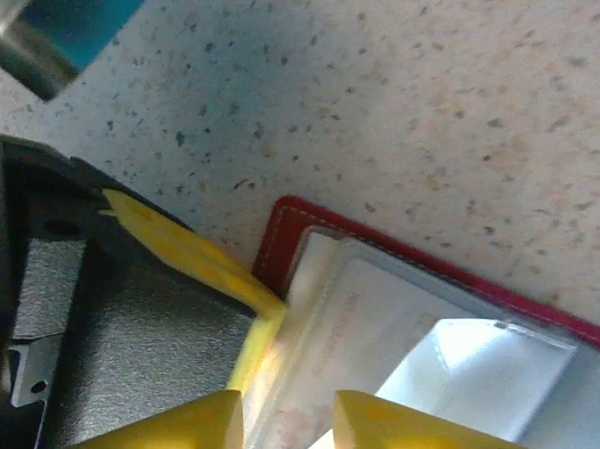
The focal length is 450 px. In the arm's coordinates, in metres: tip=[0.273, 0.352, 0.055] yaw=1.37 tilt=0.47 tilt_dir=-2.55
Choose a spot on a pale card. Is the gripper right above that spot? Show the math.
Pale card: pixel (342, 337)
Where the gripper would land: (335, 343)
Error right in the image ≈ 0.002 m
Error up in the image ≈ 0.001 m
Image right, in the arm's axes = (cos(yaw), sin(yaw)) = (cos(1.37), sin(1.37)) = (0.199, 0.980)
Image up, in the arm's axes = (-sin(yaw), cos(yaw)) = (-0.980, 0.199)
Move = error right × image right + error up × image up = 0.002 × (0.199, 0.980) + 0.001 × (-0.980, 0.199) = (-0.001, 0.002) m
Target = tip + move = (0.273, 0.352) + (-0.001, 0.002) = (0.272, 0.354) m
Distance to move = √((-0.001)² + 0.002²) = 0.002 m
Lined up (within 0.02 m)? 0.002 < 0.02, so yes
